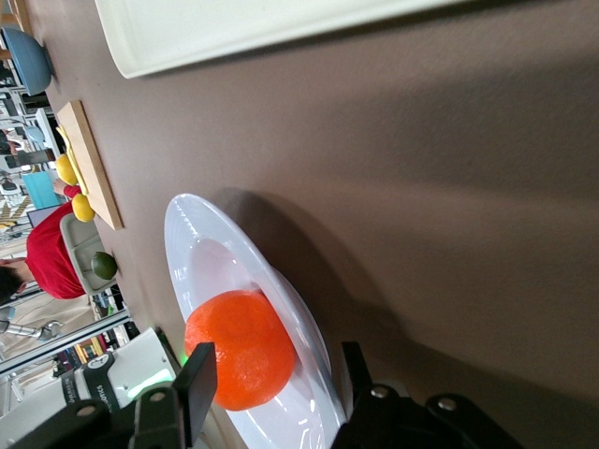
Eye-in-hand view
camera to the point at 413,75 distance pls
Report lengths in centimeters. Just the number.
11.0
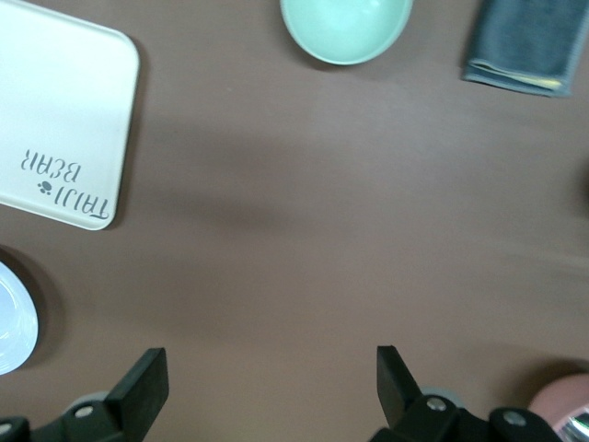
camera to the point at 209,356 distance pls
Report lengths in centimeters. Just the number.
55.2
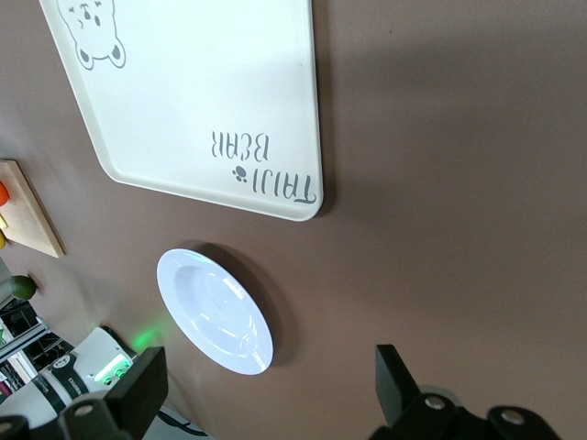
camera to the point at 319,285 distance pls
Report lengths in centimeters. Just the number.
40.8
